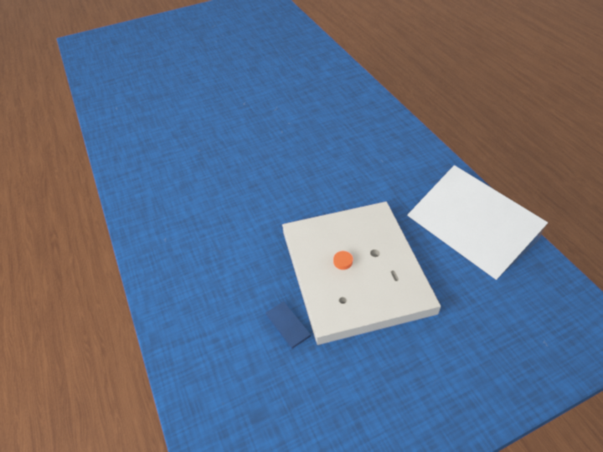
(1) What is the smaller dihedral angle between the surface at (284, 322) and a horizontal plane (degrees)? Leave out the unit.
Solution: 0
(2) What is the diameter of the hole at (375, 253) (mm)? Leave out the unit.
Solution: 14
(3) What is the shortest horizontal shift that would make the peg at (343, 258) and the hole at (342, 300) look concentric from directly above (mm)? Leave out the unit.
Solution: 60
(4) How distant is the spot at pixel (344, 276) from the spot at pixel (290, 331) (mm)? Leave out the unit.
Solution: 102
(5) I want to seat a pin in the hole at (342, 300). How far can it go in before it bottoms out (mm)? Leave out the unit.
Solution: 12
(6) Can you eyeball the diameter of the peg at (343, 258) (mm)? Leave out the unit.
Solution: 26
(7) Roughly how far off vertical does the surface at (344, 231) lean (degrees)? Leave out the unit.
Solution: 90
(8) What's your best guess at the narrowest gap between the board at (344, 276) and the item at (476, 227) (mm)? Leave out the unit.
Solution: 28
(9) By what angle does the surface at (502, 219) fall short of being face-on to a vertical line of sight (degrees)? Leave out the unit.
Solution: 22
